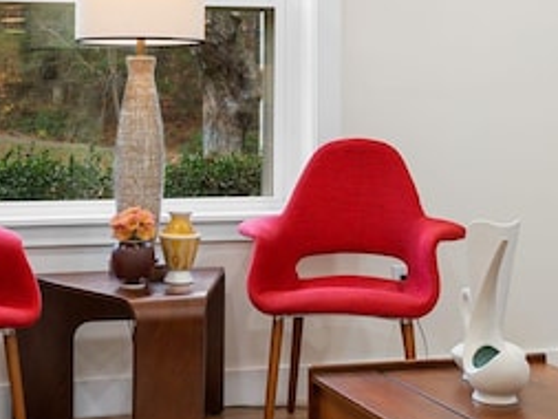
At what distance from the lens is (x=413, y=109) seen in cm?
470

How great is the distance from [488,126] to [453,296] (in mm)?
624

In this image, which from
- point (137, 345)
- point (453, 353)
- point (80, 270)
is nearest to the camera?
point (453, 353)

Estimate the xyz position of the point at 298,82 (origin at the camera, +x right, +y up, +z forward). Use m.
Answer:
(0.07, 0.45, 4.67)

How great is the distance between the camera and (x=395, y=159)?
14.4 ft

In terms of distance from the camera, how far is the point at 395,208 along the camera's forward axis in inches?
172

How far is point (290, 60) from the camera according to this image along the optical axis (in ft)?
15.3

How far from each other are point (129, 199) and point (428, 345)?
1324 mm

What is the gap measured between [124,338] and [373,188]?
0.96 meters

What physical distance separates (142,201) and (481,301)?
156 centimetres

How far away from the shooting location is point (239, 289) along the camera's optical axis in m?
4.53

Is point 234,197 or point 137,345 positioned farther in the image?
point 234,197

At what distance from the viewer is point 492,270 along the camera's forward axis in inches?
107

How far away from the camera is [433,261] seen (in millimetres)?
4037

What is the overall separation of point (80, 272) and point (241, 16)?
43.5 inches

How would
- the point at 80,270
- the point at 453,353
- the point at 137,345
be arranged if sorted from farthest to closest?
the point at 80,270
the point at 137,345
the point at 453,353

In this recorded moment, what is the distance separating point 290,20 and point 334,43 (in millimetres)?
216

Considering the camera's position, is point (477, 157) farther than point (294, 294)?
Yes

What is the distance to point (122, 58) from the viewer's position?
456 cm

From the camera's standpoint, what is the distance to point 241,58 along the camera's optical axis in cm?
469

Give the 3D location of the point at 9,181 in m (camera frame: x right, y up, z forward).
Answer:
(-0.91, 0.09, 4.45)

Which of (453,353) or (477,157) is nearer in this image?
(453,353)

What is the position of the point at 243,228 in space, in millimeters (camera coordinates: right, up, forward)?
(-113, -59, 4241)
